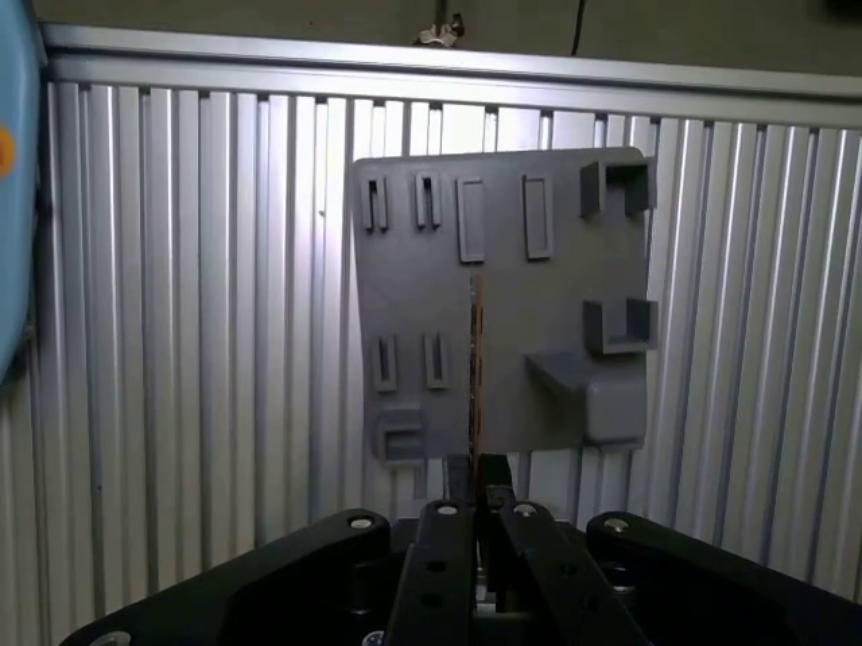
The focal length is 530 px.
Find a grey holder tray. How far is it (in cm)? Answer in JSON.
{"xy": [546, 222], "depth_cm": 36.6}
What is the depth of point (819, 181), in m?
0.39
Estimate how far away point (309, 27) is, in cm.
106.2
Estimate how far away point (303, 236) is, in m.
0.37
